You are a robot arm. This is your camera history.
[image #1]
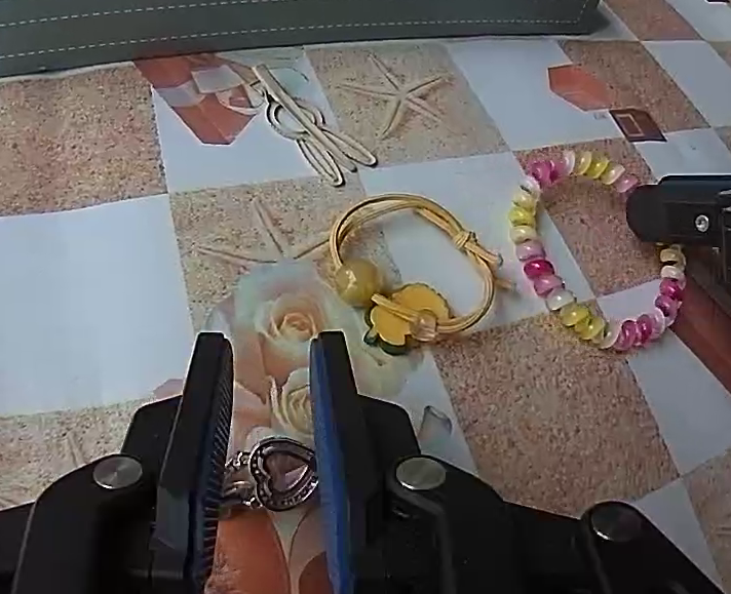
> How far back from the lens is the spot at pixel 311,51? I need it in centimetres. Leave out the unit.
23.9
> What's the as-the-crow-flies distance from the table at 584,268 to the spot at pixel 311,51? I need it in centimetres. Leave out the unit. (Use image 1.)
13.5
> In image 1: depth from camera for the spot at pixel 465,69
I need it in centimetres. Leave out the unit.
25.4
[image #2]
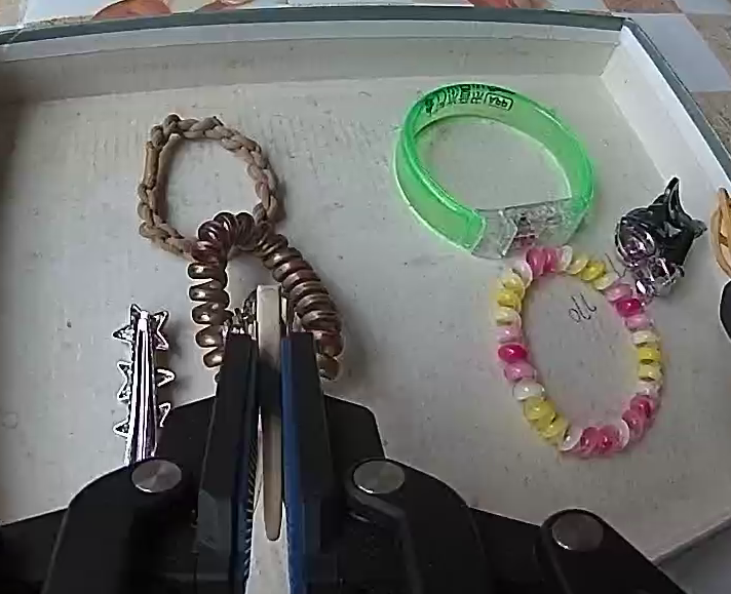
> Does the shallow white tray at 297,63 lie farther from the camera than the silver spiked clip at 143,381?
yes
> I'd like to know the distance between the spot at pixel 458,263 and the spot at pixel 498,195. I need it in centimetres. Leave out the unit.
3.6
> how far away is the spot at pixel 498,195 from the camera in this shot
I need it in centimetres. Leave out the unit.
23.0
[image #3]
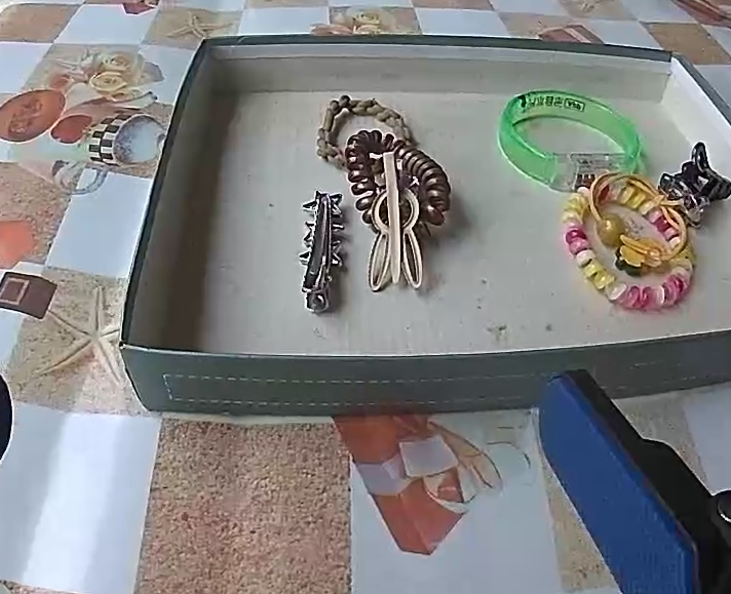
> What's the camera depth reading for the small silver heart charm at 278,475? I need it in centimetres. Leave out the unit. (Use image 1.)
15.2
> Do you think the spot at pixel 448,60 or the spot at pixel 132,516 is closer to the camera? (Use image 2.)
spot at pixel 132,516
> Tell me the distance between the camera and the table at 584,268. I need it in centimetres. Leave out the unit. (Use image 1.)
20.9
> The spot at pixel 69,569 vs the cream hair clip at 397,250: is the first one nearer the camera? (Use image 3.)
yes
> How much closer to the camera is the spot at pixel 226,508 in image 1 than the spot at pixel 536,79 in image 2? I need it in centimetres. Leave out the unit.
12.5
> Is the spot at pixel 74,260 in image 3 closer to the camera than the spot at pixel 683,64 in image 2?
yes
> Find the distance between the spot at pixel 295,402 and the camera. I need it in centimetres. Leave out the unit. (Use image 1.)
16.5
